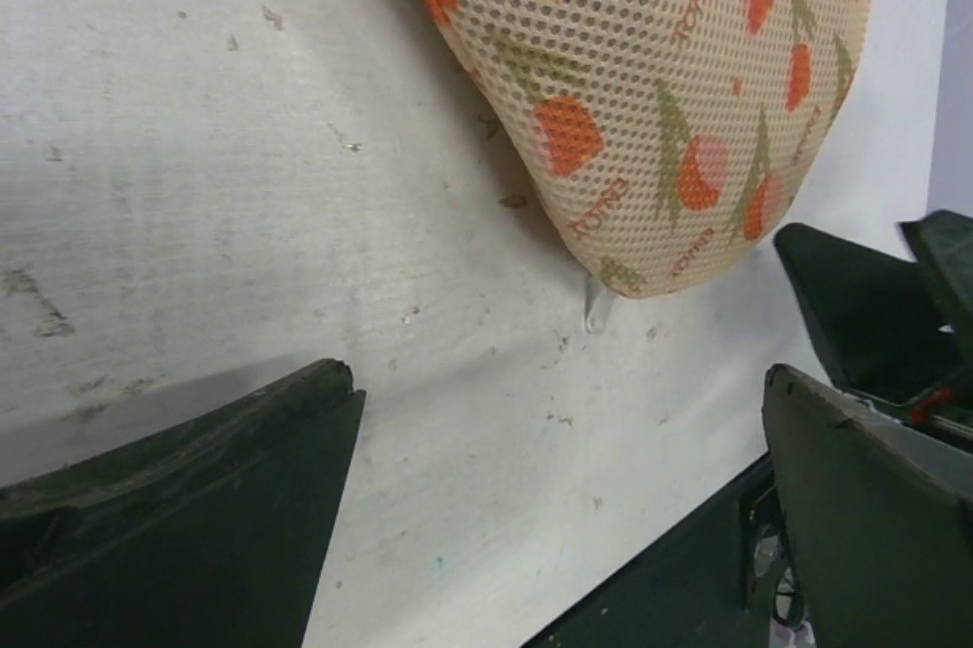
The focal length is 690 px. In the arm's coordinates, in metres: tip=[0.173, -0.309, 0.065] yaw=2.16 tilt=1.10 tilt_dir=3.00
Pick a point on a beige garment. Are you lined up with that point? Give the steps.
Beige garment: at (654, 29)
Spot straight below the gripper: (399, 340)
Error right in the picture ≈ 0.032 m
Error up in the picture ≈ 0.077 m
Picture right, in the arm's axes = (cos(yaw), sin(yaw)) = (cos(2.16), sin(2.16)) = (-0.556, 0.831)
Picture up, in the arm's axes = (-sin(yaw), cos(yaw)) = (-0.831, -0.556)
Move = error right × picture right + error up × picture up = 0.032 × (-0.556, 0.831) + 0.077 × (-0.831, -0.556) = (-0.082, -0.016) m
Goal = tip + move = (0.173, -0.309) + (-0.082, -0.016) = (0.091, -0.325) m
Length of the move = √((-0.082)² + (-0.016)²) = 0.084 m
Lined up (within 0.02 m)? 0.084 ≥ 0.02, so no
